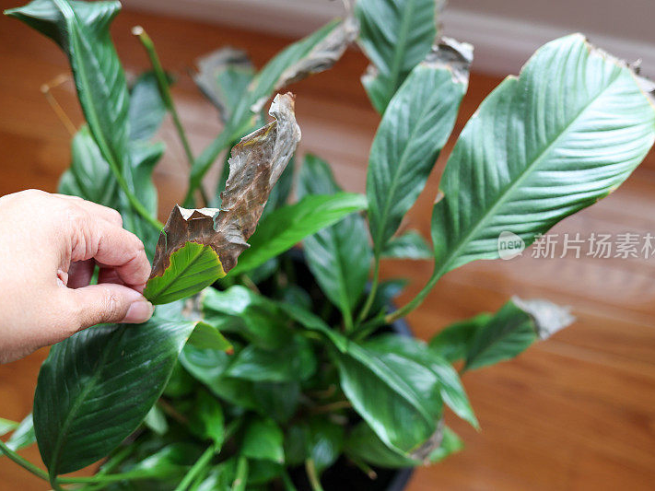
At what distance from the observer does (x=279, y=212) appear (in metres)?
0.56

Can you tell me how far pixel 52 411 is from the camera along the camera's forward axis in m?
0.44

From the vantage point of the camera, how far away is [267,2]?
1249 millimetres

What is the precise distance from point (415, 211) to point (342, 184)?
14 centimetres

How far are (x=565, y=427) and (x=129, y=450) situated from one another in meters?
0.63

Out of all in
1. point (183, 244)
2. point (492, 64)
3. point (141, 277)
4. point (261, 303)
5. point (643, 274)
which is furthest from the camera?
point (492, 64)

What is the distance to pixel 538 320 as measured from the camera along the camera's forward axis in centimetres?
58

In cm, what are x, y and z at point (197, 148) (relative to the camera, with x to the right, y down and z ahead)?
(-25, -19, 113)

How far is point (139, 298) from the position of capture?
41 cm

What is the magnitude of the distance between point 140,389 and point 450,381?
12.4 inches

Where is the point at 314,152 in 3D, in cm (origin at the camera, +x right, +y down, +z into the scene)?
(-2, -18, 112)

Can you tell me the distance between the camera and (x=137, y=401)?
42 centimetres

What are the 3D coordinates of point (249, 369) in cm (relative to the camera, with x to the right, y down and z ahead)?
(-8, 12, 59)

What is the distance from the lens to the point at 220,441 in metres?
0.59

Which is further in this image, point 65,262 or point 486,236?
point 486,236

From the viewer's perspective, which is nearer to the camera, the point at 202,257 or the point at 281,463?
the point at 202,257

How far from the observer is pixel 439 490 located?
2.80 feet

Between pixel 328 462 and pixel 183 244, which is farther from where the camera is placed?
pixel 328 462

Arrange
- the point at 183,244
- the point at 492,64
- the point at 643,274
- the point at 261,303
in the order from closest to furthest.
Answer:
the point at 183,244 → the point at 261,303 → the point at 643,274 → the point at 492,64

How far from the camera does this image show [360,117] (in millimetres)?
1156

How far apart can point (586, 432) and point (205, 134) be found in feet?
2.78

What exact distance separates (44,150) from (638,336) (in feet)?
3.61

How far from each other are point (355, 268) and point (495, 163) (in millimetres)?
239
